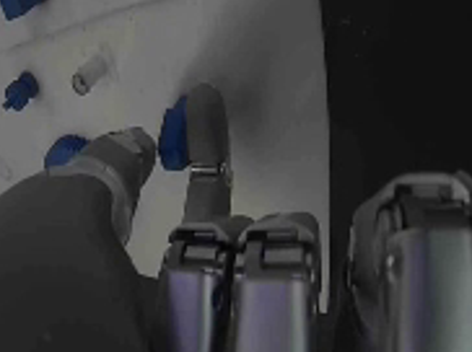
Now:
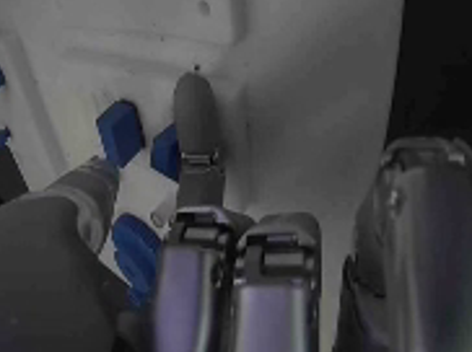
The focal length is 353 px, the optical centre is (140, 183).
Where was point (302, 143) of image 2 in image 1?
out of view
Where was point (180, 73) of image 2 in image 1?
out of view
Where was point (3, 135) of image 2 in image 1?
out of view
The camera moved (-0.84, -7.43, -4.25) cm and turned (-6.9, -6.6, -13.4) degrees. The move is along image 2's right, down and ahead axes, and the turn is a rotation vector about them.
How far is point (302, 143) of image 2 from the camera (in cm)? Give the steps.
In image 1: out of view, so can't triangulate
Depth ≈ 12.0 cm
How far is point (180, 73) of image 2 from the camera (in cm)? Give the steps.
In image 1: out of view, so can't triangulate
Depth ≈ 14.0 cm
